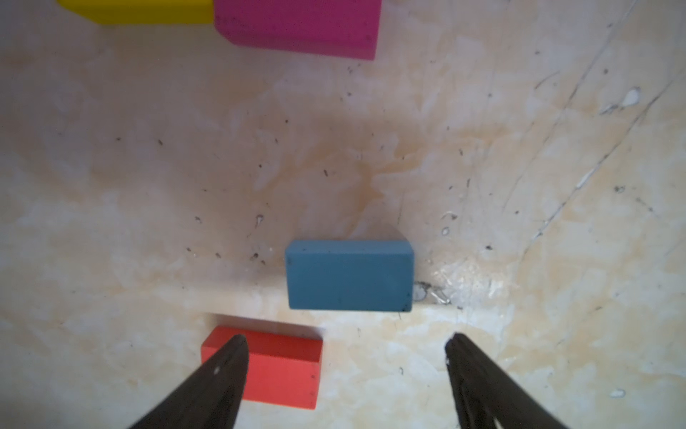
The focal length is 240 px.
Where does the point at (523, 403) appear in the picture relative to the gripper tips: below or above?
below
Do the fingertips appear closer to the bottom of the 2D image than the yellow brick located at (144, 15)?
yes
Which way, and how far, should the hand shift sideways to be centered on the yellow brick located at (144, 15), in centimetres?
left by 8 centimetres
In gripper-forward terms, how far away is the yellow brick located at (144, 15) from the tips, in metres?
0.05 metres
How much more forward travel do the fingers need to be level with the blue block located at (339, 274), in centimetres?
2 centimetres
